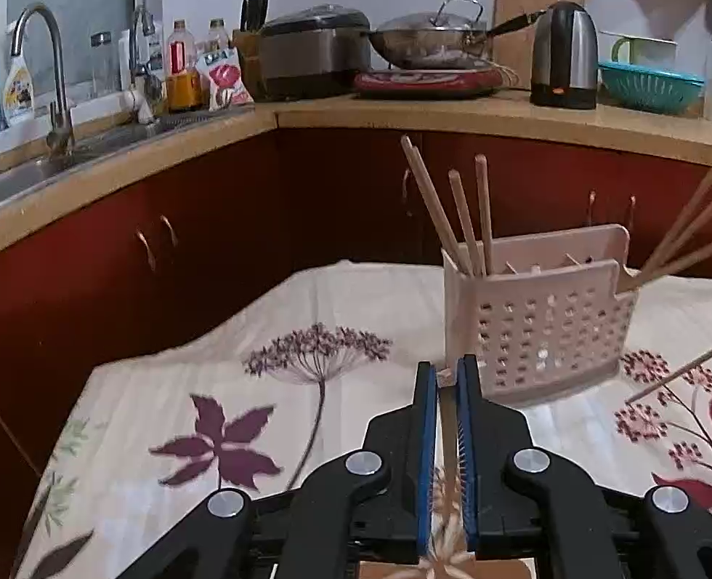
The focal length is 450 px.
<question>Is the distance from the camera to the point at (471,118) greater than the distance to the point at (309,252)? (yes/no)</question>
<answer>no</answer>
<question>From where the camera sits, does the point at (389,494) lie nearer than the point at (307,341)? (yes/no)</question>
<answer>yes</answer>
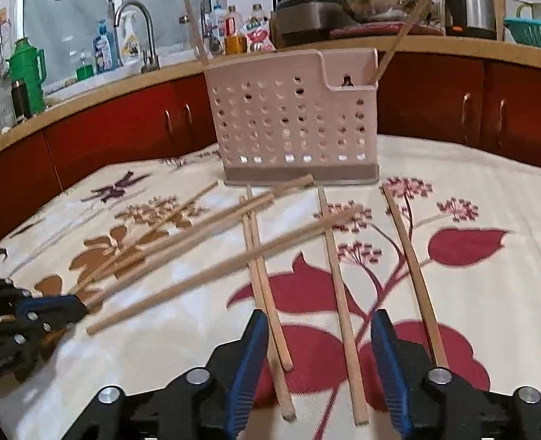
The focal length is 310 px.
<question>Is the distance from the camera to the point at (230,66) greater than the distance to the point at (487,419)? (yes/no)</question>
<answer>yes</answer>
<question>From where the camera sits, does the point at (333,436) lie nearer than the point at (435,246)? (yes/no)</question>
<answer>yes</answer>
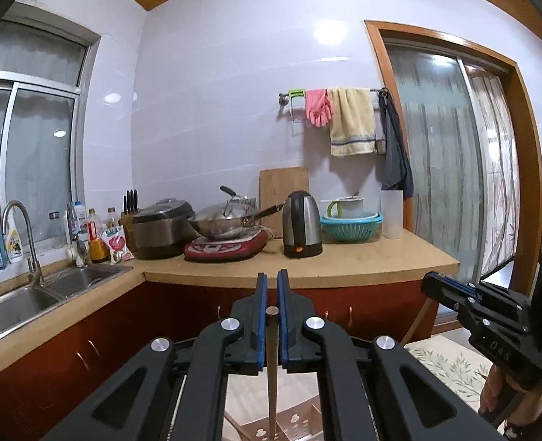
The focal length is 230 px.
<question>Is the distance from the camera to the point at (186,92) greater than the distance to the point at (375,299)? (yes/no)</question>
<answer>yes</answer>
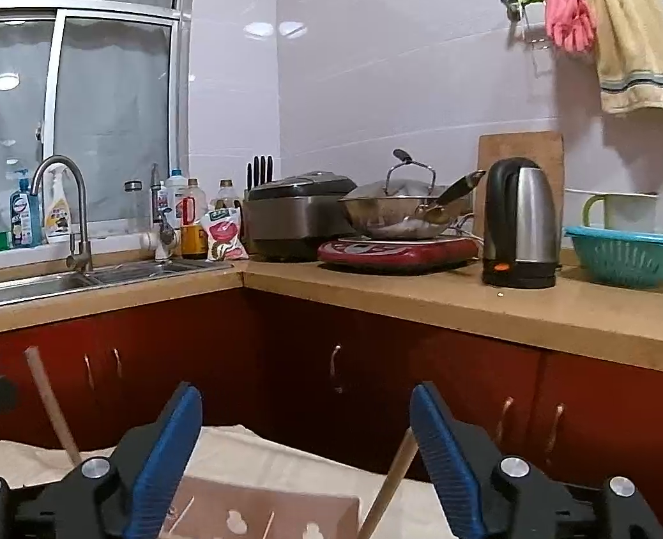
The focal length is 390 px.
<question>Is the distance from the camera to the point at (517,315) greater than the distance to the point at (350,537)? (yes/no)</question>
<answer>yes</answer>
